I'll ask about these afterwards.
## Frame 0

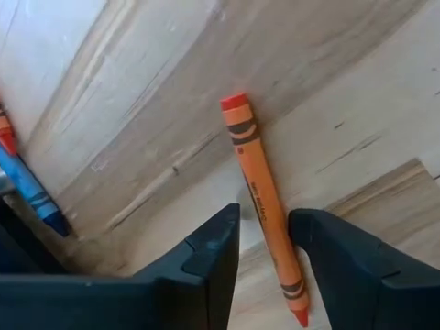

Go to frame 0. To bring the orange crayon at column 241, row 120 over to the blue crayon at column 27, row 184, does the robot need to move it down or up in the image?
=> down
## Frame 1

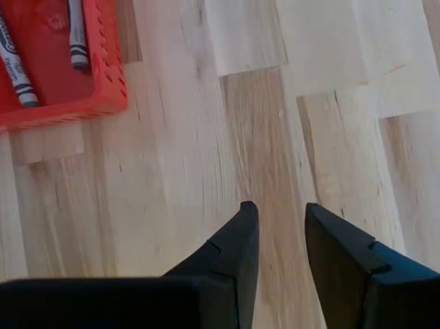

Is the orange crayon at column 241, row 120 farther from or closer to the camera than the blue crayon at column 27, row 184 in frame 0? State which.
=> closer
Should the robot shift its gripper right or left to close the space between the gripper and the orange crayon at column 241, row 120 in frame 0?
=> left
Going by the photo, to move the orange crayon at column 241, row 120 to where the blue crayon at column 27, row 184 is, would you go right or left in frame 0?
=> left
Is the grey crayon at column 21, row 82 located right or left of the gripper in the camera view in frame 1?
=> left
